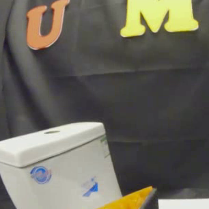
the depth at the point at [150, 81], in metres? Number only.
Answer: 1.077
Need the camera-distance difference: the point at [136, 147] minus the point at [171, 45]. Answer in metres. Number only.
Answer: 0.201
Which one's further back, the point at [107, 150] or the point at [142, 80]?
Answer: point at [142, 80]
Range to the point at [190, 98], in metres? Number only.
Answer: 1.009
Can you tell how far the point at [113, 82] is from the camera, in metres? Number only.
Answer: 1.157
How distant is the point at [107, 150] from the point at [113, 82], in metres? Number only.
Answer: 0.520
